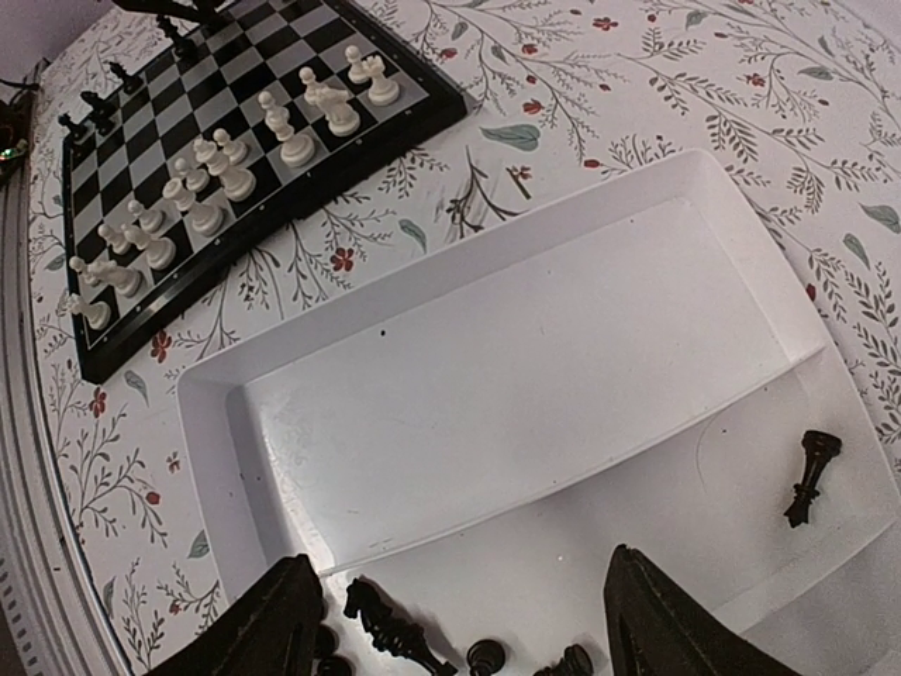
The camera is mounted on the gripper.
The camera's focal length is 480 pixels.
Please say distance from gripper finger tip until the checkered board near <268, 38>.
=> about 37.3cm
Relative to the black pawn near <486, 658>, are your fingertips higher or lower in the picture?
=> higher
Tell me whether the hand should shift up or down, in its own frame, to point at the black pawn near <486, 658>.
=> down
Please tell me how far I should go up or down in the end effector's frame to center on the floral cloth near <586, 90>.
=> up 11.0cm
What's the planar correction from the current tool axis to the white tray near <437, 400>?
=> left 0.8cm / down 2.6cm
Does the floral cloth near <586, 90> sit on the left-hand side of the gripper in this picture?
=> no
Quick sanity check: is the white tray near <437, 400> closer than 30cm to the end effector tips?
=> yes
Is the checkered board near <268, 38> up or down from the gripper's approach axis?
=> up
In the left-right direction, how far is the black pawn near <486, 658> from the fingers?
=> right 1.2cm
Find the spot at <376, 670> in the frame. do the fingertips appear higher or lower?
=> higher
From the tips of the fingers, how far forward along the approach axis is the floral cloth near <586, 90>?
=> about 22.4cm
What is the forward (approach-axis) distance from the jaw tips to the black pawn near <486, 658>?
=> about 3.0cm
